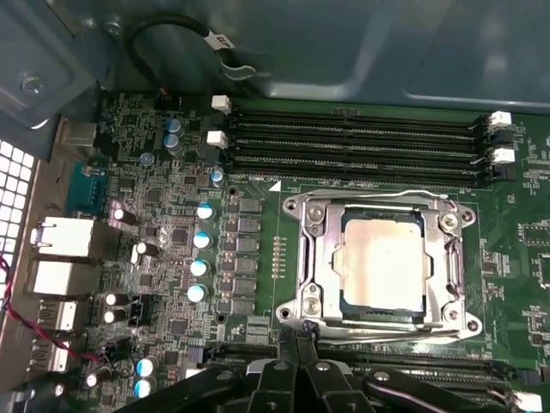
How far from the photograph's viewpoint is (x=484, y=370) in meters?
0.164

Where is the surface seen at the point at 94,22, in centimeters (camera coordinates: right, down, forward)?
(-7.5, -7.8, 14.0)

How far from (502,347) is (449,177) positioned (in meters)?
0.090

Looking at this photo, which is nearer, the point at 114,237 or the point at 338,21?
the point at 338,21

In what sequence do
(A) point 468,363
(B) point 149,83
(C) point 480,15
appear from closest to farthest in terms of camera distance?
(C) point 480,15 < (A) point 468,363 < (B) point 149,83

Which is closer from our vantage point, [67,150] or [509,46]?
[509,46]

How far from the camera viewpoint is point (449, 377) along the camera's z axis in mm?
164

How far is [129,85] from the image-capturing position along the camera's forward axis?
0.635ft

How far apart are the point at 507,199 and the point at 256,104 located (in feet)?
0.492

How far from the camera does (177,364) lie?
16.8 centimetres

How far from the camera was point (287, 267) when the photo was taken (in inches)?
7.01

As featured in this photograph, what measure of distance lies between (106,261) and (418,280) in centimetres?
16.1

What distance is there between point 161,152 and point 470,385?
0.653 feet

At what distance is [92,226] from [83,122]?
55mm

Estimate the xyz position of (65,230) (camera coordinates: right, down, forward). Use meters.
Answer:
(-0.094, 0.009, 0.153)

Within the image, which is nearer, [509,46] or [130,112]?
[509,46]

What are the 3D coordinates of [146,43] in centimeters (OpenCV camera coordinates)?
(-5.9, -7.8, 15.8)

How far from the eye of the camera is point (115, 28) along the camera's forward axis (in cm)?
14.8

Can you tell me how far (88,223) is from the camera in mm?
154

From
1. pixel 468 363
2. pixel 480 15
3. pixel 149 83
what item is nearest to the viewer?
pixel 480 15

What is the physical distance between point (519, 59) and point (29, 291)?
0.245 metres

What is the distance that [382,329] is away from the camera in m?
0.169

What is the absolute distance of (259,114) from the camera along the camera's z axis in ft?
0.630
